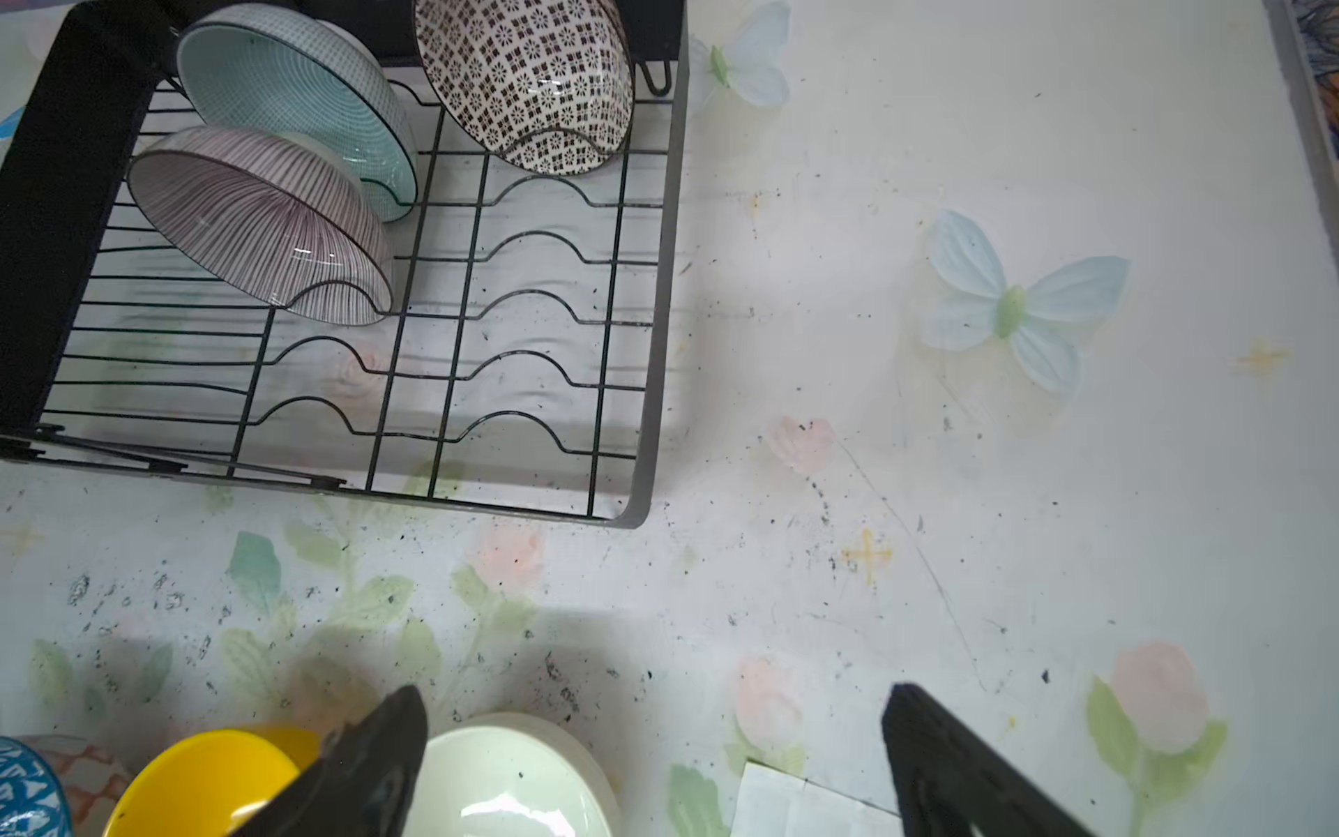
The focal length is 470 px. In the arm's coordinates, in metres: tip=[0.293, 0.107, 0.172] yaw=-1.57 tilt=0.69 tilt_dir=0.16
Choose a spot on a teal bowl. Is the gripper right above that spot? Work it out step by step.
Teal bowl: at (297, 95)
Spot straight below the gripper: (690, 610)
Error right in the image ≈ -0.218 m
Error up in the image ≈ 0.273 m
Image right, in the arm's axes = (cos(yaw), sin(yaw)) = (cos(-1.57), sin(-1.57)) = (0.001, -1.000)
Image up, in the arm's axes = (-sin(yaw), cos(yaw)) = (1.000, 0.001)
Move = error right × image right + error up × image up = -0.218 × (0.001, -1.000) + 0.273 × (1.000, 0.001) = (0.273, 0.218) m
Target = tip + move = (0.293, 0.107) + (0.273, 0.218) = (0.566, 0.325) m
Distance to move = √(0.273² + 0.218²) = 0.349 m
Lined up (within 0.02 m)? 0.349 ≥ 0.02, so no
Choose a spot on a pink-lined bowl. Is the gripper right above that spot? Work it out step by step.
Pink-lined bowl: at (260, 225)
Spot straight below the gripper: (690, 610)
Error right in the image ≈ -0.247 m
Error up in the image ≈ 0.207 m
Image right, in the arm's axes = (cos(yaw), sin(yaw)) = (cos(-1.57), sin(-1.57)) = (0.001, -1.000)
Image up, in the arm's axes = (-sin(yaw), cos(yaw)) = (1.000, 0.001)
Move = error right × image right + error up × image up = -0.247 × (0.001, -1.000) + 0.207 × (1.000, 0.001) = (0.207, 0.247) m
Target = tip + move = (0.293, 0.107) + (0.207, 0.247) = (0.500, 0.354) m
Distance to move = √(0.207² + 0.247²) = 0.322 m
Lined up (within 0.02 m)? 0.322 ≥ 0.02, so no
